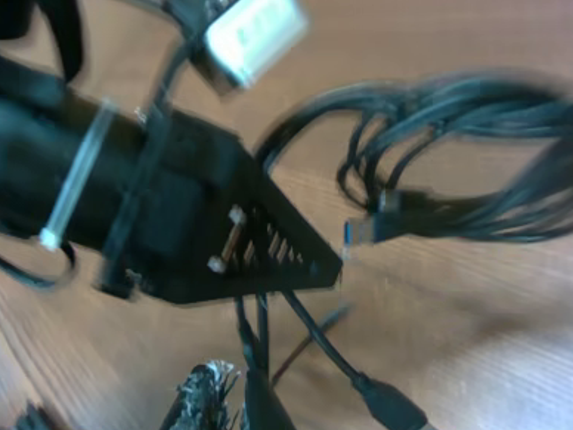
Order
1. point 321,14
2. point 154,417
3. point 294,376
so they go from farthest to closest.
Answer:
point 321,14, point 154,417, point 294,376

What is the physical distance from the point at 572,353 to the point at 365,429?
0.479 ft

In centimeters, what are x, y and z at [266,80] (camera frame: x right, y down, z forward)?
(-2.8, -18.1, 64.5)

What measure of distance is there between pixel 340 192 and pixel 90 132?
34.2 centimetres

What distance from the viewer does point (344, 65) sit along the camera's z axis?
1.906ft

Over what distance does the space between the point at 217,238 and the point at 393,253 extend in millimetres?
264

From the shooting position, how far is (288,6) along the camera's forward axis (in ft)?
0.611

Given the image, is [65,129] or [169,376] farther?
[169,376]

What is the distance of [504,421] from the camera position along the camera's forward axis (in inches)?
12.62

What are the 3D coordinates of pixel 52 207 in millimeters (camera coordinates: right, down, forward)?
(-82, -3, 160)

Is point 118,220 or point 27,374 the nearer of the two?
point 118,220

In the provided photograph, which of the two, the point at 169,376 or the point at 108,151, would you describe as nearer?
the point at 108,151

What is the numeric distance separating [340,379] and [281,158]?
0.258 meters

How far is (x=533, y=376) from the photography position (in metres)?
0.327

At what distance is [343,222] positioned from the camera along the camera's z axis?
1.514ft

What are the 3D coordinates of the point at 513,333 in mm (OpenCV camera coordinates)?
(155, 82, 346)

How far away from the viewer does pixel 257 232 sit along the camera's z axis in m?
0.203

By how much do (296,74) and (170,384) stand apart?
0.400 meters

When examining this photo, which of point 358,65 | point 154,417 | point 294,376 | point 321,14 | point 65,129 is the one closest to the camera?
point 65,129

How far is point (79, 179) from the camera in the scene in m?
0.160

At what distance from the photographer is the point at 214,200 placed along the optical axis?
171mm

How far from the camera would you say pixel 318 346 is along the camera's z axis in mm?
406

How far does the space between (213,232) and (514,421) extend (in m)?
0.253
